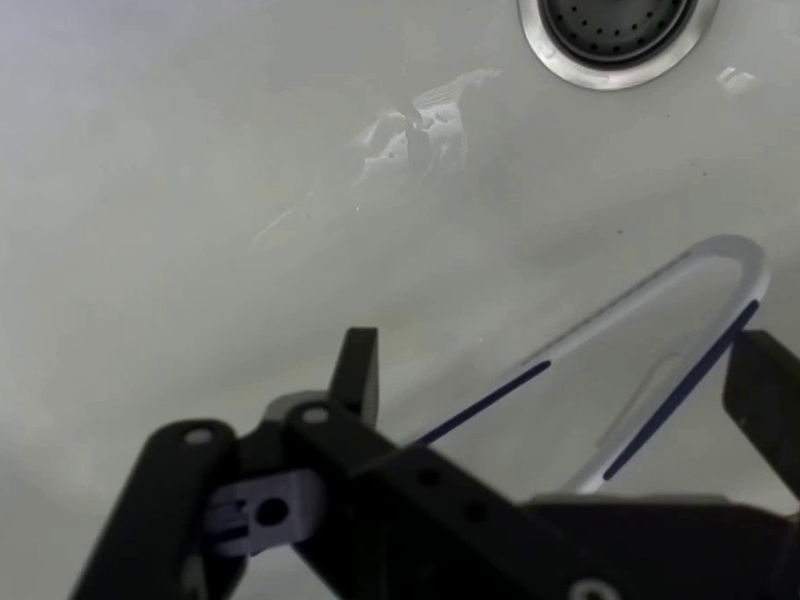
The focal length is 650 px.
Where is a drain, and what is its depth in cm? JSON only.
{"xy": [613, 19], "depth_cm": 37.2}
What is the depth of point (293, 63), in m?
0.39
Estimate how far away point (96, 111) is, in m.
0.40
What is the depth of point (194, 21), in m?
0.37
